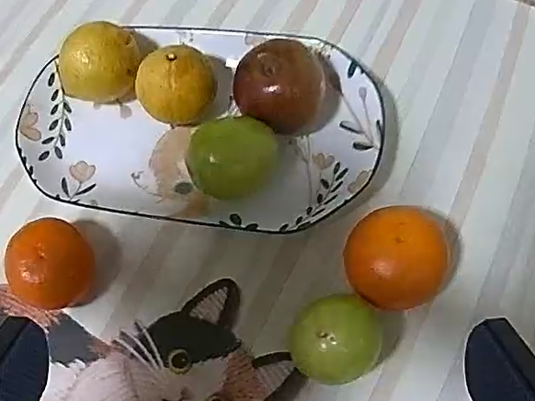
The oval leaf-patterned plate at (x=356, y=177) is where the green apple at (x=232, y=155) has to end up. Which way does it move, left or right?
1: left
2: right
2
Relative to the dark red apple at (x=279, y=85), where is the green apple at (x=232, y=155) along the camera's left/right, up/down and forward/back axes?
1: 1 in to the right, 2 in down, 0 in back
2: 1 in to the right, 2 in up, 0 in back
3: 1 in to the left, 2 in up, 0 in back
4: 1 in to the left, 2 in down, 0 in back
4
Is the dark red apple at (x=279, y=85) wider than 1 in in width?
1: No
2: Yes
2
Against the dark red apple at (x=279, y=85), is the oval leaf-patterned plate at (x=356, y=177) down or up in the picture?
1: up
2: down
2
